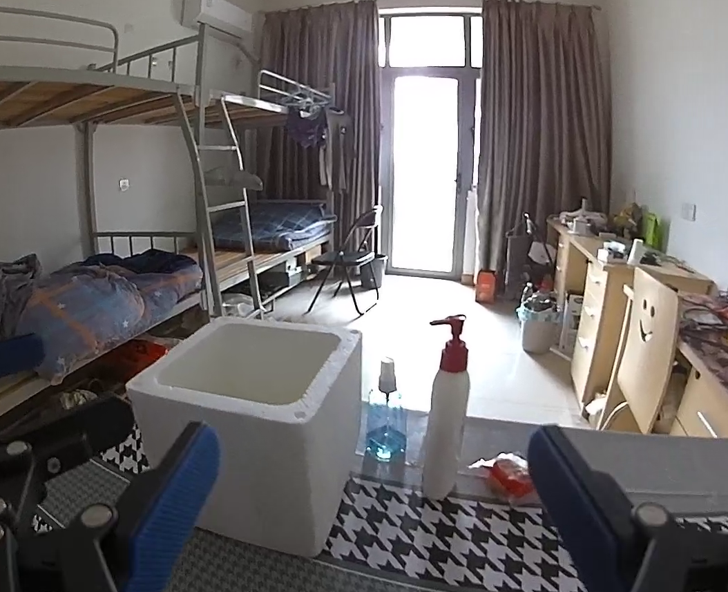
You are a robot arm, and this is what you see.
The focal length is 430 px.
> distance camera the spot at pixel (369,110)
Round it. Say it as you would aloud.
three hundred forty-four centimetres
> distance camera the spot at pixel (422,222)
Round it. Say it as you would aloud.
three hundred seventy-eight centimetres
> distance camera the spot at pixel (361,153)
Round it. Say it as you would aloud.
three hundred fifty-five centimetres
